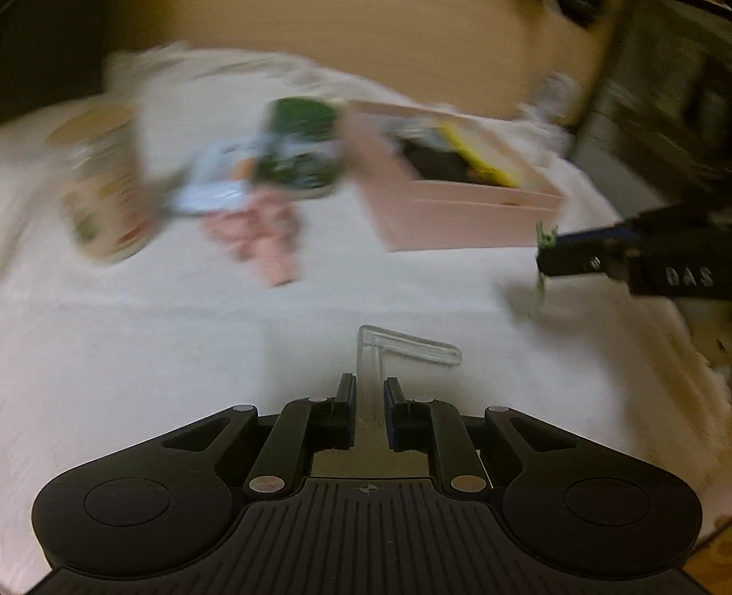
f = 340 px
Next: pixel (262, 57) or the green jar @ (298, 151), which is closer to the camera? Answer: The green jar @ (298, 151) is closer to the camera.
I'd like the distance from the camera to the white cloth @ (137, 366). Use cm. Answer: About 16.6 centimetres from the camera.
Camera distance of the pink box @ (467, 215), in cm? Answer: Its depth is about 27.5 centimetres.
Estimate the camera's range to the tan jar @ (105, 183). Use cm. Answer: 16.2 centimetres from the camera.
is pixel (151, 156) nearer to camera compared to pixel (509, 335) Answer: Nope.
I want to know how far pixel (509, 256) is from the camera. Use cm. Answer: 32.2 centimetres.
